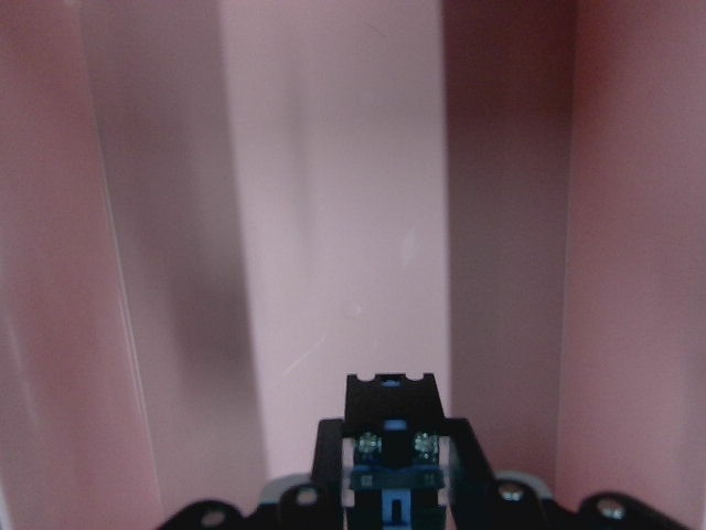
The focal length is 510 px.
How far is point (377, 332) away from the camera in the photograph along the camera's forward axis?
0.840ft

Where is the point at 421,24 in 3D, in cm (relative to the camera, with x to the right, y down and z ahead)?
(2.9, -10.6, 22.3)

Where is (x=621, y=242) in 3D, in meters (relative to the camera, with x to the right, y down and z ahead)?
(0.110, -0.010, 0.211)

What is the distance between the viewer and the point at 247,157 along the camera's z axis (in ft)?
0.76

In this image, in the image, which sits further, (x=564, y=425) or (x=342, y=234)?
(x=564, y=425)

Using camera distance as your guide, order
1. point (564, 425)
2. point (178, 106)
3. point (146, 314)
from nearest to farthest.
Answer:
point (178, 106) → point (146, 314) → point (564, 425)

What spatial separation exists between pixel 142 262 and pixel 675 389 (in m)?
0.23

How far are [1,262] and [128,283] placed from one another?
77 mm

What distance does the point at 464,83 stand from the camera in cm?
23.0

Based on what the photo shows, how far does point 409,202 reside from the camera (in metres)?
0.24

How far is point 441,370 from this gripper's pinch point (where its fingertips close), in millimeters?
107

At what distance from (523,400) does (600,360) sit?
0.170 ft

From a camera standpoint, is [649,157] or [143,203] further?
[143,203]

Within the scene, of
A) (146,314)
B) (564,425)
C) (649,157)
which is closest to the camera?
(649,157)

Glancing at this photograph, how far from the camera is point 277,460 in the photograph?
0.27 m

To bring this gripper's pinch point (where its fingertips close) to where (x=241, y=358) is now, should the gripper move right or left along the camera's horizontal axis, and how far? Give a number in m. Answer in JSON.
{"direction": "left", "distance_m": 0.068}

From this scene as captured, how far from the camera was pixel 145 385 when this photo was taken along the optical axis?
0.25m

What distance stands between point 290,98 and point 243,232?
6.4 centimetres

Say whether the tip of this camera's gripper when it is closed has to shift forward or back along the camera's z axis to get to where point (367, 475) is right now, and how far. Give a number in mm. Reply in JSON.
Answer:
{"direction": "back", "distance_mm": 25}

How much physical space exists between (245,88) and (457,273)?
13.0 cm

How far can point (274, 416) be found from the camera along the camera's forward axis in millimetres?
263

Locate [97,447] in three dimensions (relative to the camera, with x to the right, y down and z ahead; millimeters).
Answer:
(-108, 76, 216)

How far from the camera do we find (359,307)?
9.94 inches

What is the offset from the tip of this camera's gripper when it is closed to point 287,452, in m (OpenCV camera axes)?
(-0.047, 0.039, 0.107)

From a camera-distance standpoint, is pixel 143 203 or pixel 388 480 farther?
pixel 143 203

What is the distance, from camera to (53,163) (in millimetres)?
196

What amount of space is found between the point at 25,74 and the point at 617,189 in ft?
0.76
